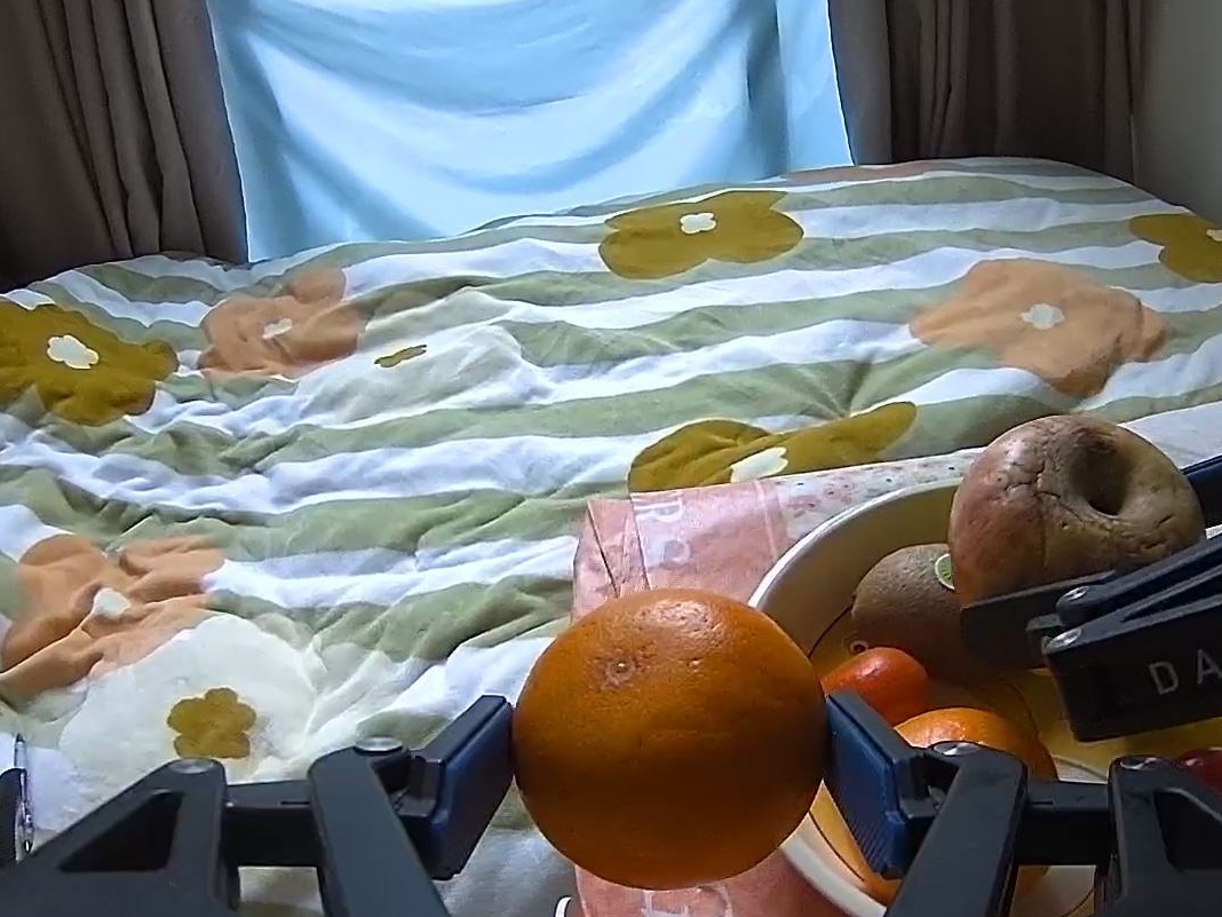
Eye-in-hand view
Tell me how wide the large orange seen at (669, 722) is. -> Looks like 0.051 meters.
From where the camera stands, is the fruit bowl seen at (809, 589) or the large orange seen at (669, 722) closer? -> Should be the large orange.
